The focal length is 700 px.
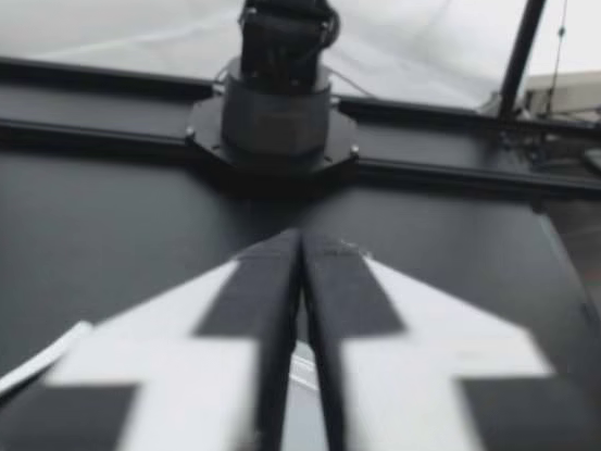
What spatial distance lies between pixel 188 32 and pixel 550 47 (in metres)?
0.605

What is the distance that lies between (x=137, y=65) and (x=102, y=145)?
0.876ft

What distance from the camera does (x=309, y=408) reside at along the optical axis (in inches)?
20.22

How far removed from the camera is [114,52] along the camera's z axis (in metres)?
1.028

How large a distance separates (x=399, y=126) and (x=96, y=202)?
1.340ft

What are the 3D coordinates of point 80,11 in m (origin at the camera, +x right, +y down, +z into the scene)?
(-0.320, -0.313, 1.008)

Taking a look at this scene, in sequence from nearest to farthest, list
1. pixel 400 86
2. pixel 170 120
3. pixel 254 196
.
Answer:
1. pixel 254 196
2. pixel 170 120
3. pixel 400 86

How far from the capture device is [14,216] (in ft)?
2.180

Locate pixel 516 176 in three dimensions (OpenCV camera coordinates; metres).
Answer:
(0.253, -0.057, 0.806)

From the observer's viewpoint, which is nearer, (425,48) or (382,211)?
(382,211)

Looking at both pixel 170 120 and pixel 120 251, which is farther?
pixel 170 120

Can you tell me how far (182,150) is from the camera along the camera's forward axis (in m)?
0.783

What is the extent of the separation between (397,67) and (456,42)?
0.332 ft

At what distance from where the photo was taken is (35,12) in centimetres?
98.1

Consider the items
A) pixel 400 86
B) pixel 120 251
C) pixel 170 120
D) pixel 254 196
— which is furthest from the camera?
pixel 400 86

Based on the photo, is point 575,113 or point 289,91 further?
point 575,113

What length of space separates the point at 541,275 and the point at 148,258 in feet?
1.240

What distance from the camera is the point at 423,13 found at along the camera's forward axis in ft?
3.299

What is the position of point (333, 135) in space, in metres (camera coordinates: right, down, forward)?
(0.038, -0.106, 0.814)

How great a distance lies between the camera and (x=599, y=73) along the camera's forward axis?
3.641ft

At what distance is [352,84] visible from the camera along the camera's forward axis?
1.009 metres

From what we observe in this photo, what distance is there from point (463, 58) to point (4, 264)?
702mm

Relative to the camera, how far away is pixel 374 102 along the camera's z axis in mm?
926
